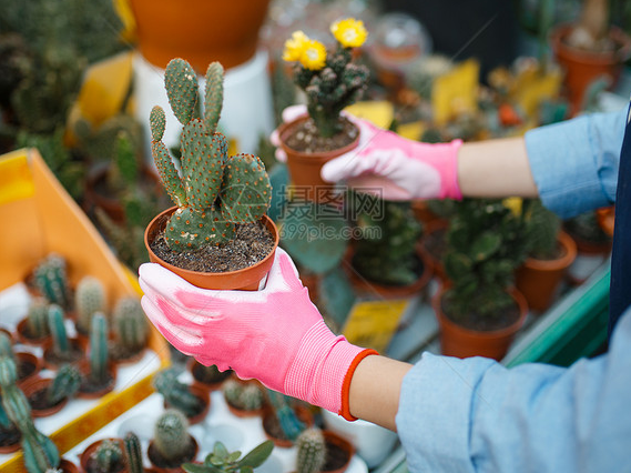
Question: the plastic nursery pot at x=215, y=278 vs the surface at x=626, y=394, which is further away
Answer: The plastic nursery pot at x=215, y=278 sits farther back.

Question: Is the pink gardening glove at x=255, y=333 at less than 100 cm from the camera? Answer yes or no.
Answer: Yes.

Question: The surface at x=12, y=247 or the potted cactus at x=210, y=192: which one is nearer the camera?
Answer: The potted cactus at x=210, y=192 is nearer the lens.

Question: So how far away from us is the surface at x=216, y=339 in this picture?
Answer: Its depth is about 75.6 cm.

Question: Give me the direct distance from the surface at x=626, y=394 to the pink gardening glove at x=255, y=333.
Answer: The distance is about 28.3 cm.

